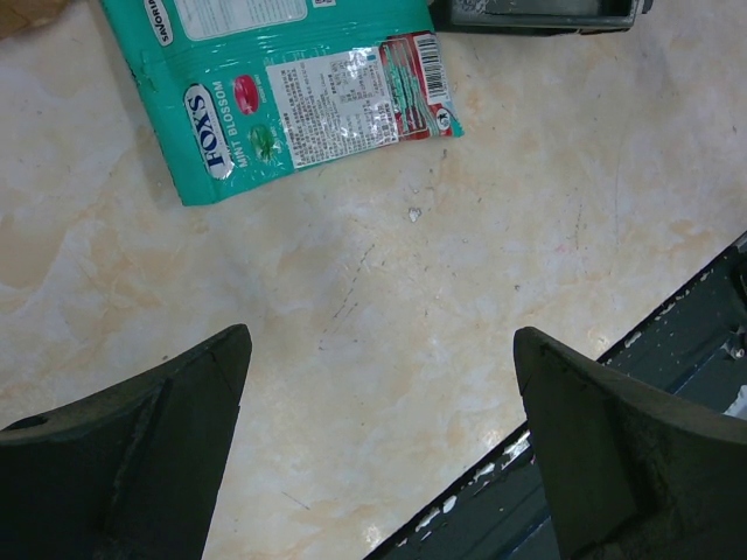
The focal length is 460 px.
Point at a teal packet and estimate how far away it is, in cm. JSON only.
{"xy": [263, 90], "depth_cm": 21.8}
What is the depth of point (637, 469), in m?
0.077
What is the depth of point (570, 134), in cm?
31.9
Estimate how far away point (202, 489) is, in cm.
11.2
